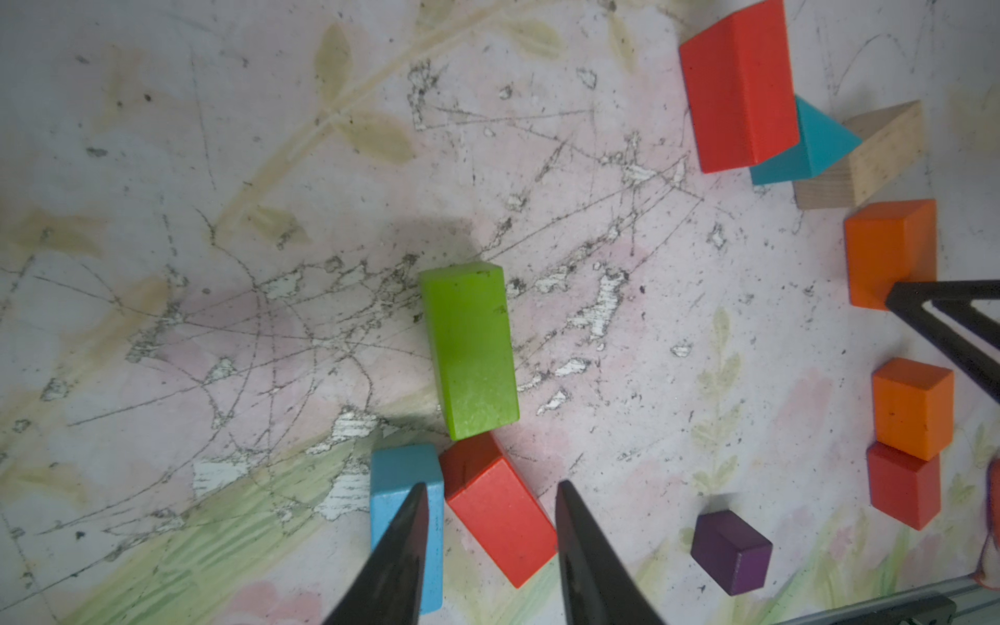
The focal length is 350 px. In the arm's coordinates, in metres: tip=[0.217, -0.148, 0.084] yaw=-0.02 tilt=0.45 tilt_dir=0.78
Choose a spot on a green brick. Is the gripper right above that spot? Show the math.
Green brick: at (471, 352)
Going straight down, the gripper lands at: (457, 426)
Error right in the image ≈ 0.005 m
Error up in the image ≈ 0.028 m
Image right, in the arm's axes = (cos(yaw), sin(yaw)) = (cos(-0.02), sin(-0.02)) = (1.000, -0.020)
Image up, in the arm's axes = (-sin(yaw), cos(yaw)) = (0.020, 1.000)
Move = error right · image right + error up · image up = 0.005 · (1.000, -0.020) + 0.028 · (0.020, 1.000) = (0.006, 0.028) m
Goal = tip + move = (0.217, -0.148) + (0.006, 0.028) = (0.223, -0.120) m
Length of the move = √(0.006² + 0.028²) = 0.029 m
Lined up (within 0.02 m)? 0.029 ≥ 0.02, so no
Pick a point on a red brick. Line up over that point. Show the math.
Red brick: at (501, 518)
Going straight down, the gripper lands at: (457, 426)
Error right in the image ≈ 0.019 m
Error up in the image ≈ -0.043 m
Image right, in the arm's axes = (cos(yaw), sin(yaw)) = (cos(-0.02), sin(-0.02)) = (1.000, -0.020)
Image up, in the arm's axes = (-sin(yaw), cos(yaw)) = (0.020, 1.000)
Move = error right · image right + error up · image up = 0.019 · (1.000, -0.020) + (-0.043) · (0.020, 1.000) = (0.018, -0.043) m
Goal = tip + move = (0.217, -0.148) + (0.018, -0.043) = (0.235, -0.191) m
Length of the move = √(0.018² + (-0.043)²) = 0.047 m
Lined up already (within 0.02 m)? 0.047 ≥ 0.02, so no
